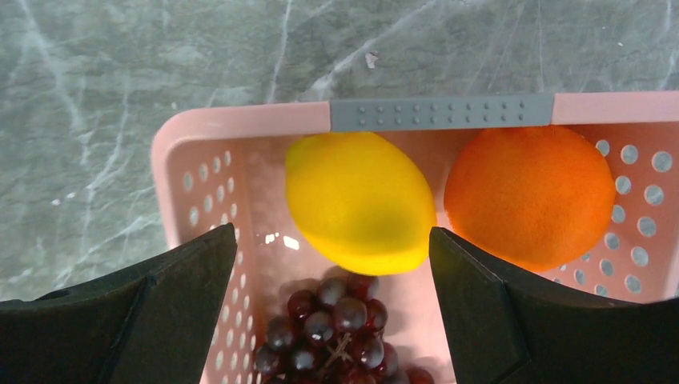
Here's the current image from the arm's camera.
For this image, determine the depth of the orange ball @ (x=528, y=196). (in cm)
about 14.3 centimeters

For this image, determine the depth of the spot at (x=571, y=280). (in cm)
about 20.4 centimeters

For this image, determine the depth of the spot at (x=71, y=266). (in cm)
about 22.3 centimeters

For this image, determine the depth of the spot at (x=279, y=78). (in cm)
about 19.5 centimeters

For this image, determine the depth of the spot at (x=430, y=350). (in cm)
about 25.2 centimeters

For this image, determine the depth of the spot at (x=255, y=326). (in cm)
about 22.3 centimeters

